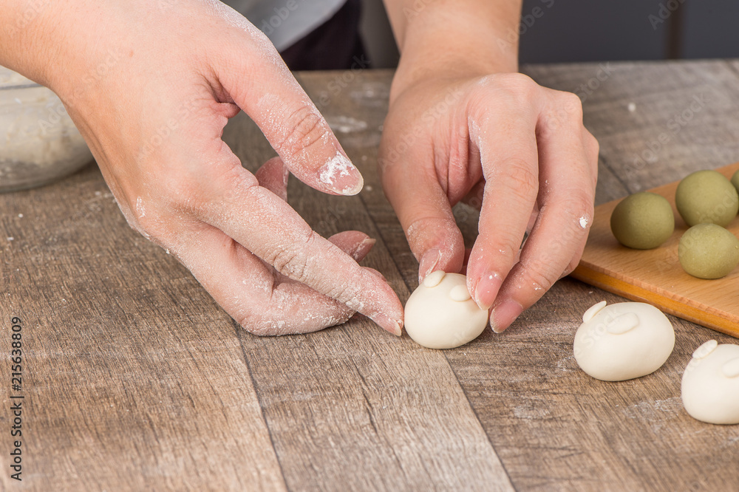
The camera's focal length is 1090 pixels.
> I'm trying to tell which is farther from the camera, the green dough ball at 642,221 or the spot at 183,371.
The green dough ball at 642,221.
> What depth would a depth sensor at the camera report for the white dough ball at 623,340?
41.0 cm.
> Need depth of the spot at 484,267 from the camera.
43.3 cm.
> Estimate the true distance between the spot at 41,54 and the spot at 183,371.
13.7 cm.
